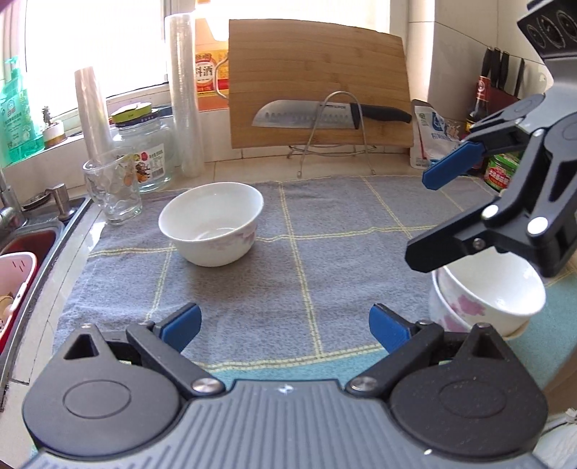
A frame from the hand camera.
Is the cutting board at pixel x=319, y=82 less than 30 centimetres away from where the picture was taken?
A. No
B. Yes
A
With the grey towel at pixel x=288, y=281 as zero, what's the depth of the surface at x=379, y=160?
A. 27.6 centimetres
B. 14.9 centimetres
A
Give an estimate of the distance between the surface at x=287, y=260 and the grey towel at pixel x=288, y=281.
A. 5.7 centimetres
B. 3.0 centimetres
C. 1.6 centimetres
B
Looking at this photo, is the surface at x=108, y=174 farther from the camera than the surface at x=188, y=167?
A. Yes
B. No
B
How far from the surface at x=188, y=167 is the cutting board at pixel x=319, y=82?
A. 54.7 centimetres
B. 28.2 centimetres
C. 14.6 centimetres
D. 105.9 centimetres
B
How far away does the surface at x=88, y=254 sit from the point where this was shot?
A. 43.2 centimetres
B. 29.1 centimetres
B
